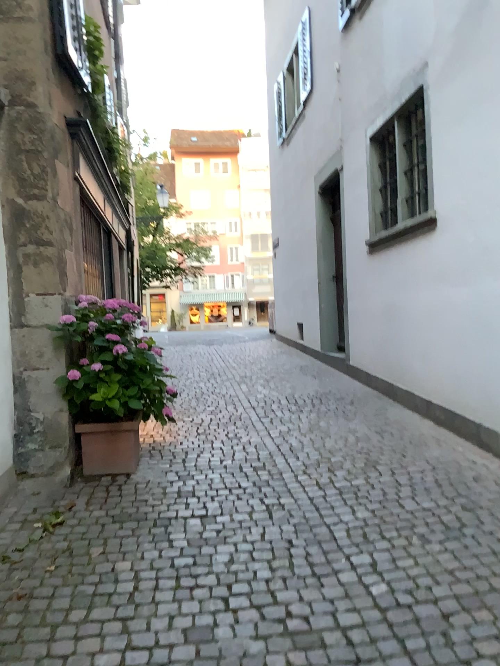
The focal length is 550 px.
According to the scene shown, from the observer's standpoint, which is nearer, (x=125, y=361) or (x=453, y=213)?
(x=125, y=361)

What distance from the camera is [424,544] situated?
112 inches

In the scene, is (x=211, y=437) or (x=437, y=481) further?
(x=211, y=437)

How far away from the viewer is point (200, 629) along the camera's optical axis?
2.23 metres

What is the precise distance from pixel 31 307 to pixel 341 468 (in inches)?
97.0

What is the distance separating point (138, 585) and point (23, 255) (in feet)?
7.69

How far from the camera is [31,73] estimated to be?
3.88 m

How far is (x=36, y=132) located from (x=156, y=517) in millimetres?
2739

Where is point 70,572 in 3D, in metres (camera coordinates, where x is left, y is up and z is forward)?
(0.86, -1.19, 2.66)

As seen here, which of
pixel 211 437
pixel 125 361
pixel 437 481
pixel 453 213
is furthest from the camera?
pixel 211 437

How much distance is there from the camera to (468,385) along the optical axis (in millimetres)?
4508

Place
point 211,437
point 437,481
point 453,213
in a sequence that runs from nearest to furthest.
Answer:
1. point 437,481
2. point 453,213
3. point 211,437

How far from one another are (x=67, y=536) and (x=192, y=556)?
753mm

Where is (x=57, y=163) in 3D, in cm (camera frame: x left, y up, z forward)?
(139, 117, 401)

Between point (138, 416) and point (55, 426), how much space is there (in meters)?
0.62

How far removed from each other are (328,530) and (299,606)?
2.35 feet

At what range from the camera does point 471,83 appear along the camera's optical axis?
4.16 m

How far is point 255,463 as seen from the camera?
418 cm

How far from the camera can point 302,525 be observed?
3131 mm

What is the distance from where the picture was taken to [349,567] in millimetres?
2668

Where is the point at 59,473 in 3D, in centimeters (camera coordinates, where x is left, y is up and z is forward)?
(133, -104, 389)

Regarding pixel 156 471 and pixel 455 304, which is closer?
pixel 156 471

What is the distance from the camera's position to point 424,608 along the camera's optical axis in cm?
230
